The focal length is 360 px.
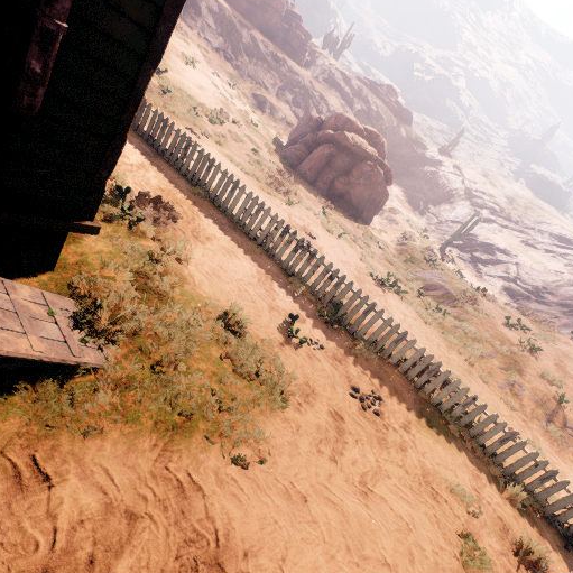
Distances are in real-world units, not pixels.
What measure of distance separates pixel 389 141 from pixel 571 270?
2940cm

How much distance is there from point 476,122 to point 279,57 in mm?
54314

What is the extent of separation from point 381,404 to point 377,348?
183cm

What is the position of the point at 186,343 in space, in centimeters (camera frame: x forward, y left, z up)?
(498, 141, -82)

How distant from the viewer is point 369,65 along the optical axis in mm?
80938

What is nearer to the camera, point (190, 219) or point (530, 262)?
point (190, 219)

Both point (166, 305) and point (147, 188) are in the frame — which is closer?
point (166, 305)

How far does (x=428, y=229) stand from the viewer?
45746 mm

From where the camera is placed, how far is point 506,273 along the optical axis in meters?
37.4

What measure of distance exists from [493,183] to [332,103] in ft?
107

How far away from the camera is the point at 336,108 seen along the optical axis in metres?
49.4

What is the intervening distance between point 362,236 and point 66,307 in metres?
19.7

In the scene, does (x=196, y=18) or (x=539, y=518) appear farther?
(x=196, y=18)

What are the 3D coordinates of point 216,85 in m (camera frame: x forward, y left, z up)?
(27.96, 5.21, 14.84)

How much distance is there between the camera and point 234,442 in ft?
13.9

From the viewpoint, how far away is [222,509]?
353cm

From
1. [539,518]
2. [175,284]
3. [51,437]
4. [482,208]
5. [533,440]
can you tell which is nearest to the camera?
[51,437]

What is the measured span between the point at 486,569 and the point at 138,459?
16.3ft

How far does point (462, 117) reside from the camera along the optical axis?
3028 inches

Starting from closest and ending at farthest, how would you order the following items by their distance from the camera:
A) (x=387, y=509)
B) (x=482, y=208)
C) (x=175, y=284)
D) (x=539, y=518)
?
(x=387, y=509) < (x=175, y=284) < (x=539, y=518) < (x=482, y=208)

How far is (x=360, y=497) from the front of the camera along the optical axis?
4.74m

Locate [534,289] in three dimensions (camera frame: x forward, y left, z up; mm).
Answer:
(34946, -23832, -477)

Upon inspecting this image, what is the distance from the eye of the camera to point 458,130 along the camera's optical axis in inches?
2962
